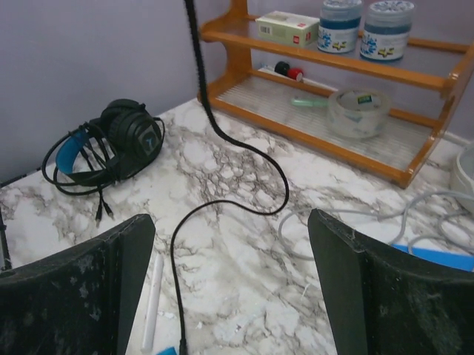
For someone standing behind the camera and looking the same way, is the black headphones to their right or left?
left
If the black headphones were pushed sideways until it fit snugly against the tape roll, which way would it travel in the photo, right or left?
right
